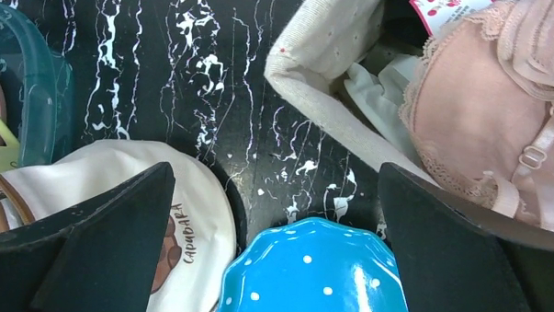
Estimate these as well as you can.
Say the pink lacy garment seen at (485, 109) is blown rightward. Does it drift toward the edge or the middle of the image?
The edge.
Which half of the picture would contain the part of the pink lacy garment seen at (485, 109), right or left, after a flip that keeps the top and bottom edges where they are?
Left.
